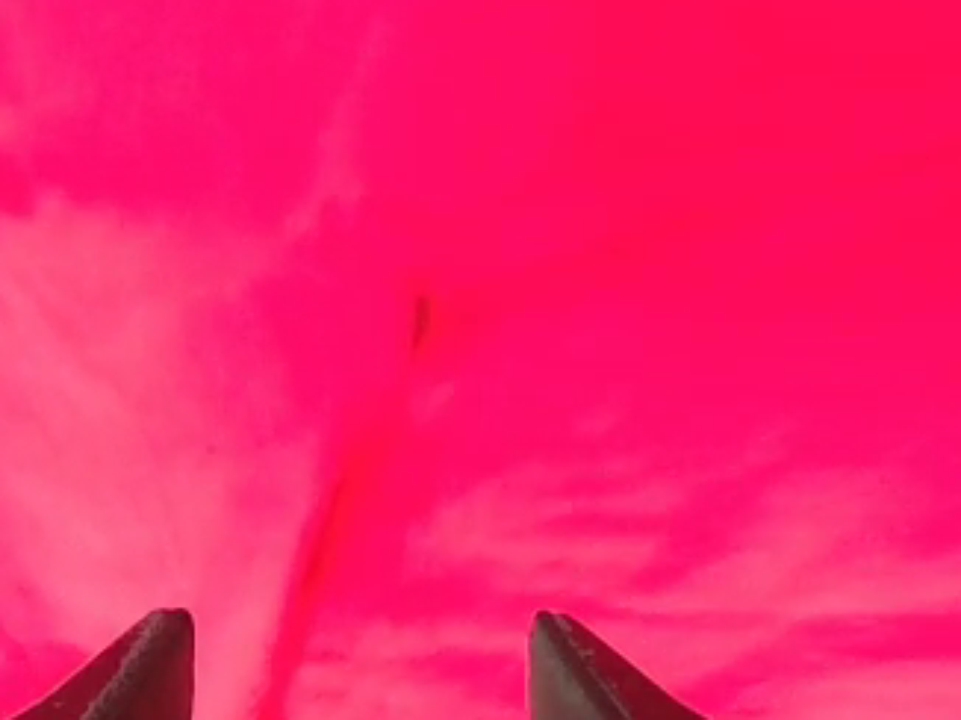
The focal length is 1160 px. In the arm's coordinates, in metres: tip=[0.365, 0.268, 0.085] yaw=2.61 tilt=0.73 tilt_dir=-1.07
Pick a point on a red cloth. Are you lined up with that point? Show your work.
Red cloth: pixel (381, 213)
Spot straight below the gripper: (608, 442)
Error right in the image: about -0.044 m
Error up in the image: about 0.033 m
Image right, in the arm's axes = (cos(yaw), sin(yaw)) = (cos(2.61), sin(2.61)) = (-0.862, 0.507)
Image up, in the arm's axes = (-sin(yaw), cos(yaw)) = (-0.507, -0.862)
Move = error right * image right + error up * image up = -0.044 * (-0.862, 0.507) + 0.033 * (-0.507, -0.862) = (0.021, -0.051) m
New position = tip + move = (0.365, 0.268) + (0.021, -0.051) = (0.386, 0.217) m
Distance to move = sqrt(0.021^2 + (-0.051)^2) = 0.055 m
Lined up (within 0.02 m)? 0.055 >= 0.02, so no
